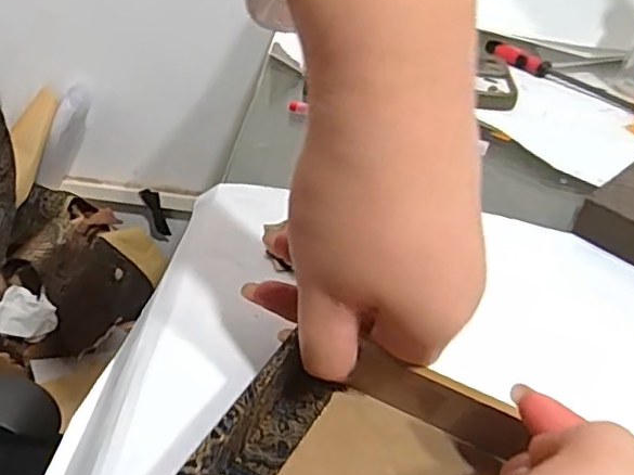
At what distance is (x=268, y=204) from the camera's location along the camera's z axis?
38.8 cm

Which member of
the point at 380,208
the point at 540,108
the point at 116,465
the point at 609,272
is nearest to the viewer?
the point at 380,208

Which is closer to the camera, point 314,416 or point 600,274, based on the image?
point 314,416

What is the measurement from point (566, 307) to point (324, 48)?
249mm

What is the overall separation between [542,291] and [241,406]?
0.23 m

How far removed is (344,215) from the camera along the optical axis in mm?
221

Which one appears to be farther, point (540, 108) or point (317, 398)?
point (540, 108)

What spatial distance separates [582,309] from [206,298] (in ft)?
0.71

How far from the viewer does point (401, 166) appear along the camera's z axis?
211 mm

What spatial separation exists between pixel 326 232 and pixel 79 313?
68.5 cm

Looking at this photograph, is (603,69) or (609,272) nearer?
(609,272)

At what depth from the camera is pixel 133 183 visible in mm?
949

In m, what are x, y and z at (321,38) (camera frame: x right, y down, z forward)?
(0.000, -0.061, 0.208)

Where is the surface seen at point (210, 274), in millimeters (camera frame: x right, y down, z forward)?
(-57, 20, 339)

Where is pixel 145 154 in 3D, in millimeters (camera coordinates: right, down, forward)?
(-259, -123, 957)

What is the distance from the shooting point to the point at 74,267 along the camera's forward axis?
80.9 cm

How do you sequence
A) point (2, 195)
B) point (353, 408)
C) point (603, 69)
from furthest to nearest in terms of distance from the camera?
point (2, 195), point (603, 69), point (353, 408)

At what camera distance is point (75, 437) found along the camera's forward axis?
0.27 m

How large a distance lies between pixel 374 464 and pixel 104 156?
81.0 cm

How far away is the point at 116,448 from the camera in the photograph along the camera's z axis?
252 millimetres

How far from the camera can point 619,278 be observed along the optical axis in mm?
386

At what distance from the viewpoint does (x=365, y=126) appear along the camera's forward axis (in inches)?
8.18

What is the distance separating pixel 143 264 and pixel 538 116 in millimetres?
598
